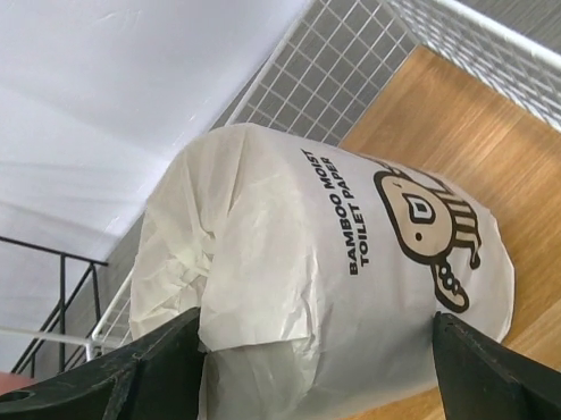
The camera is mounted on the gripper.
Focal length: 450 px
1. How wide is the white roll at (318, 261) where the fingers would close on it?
0.091 metres
